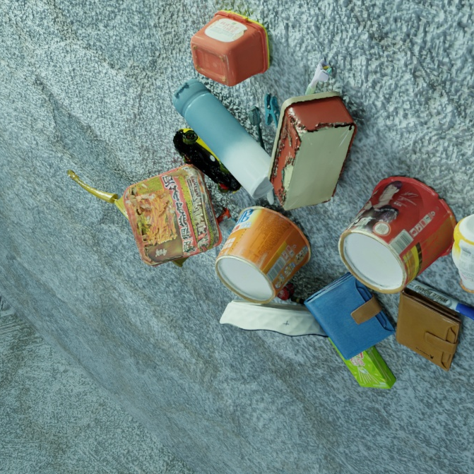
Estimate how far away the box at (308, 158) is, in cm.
88.8
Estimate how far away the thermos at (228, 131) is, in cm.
101.8
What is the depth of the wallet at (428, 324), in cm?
102.6
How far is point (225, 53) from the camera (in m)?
0.846
